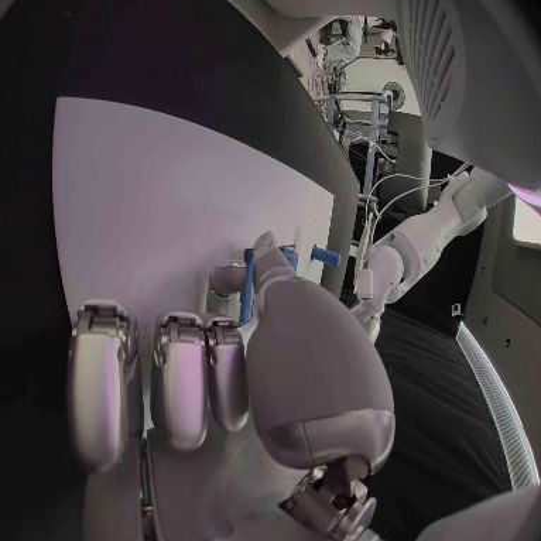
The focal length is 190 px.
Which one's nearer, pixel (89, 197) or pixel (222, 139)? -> Pixel (89, 197).
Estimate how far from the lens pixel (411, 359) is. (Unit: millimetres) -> Estimated at 1562 mm.
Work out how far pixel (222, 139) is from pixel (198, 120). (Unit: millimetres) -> I'd say 22 mm.
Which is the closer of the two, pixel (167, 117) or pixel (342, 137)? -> Closer: pixel (167, 117)
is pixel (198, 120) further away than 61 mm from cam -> Yes.
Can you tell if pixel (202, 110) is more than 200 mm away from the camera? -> No.
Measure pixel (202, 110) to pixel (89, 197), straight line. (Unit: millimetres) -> Straight line: 81 mm.
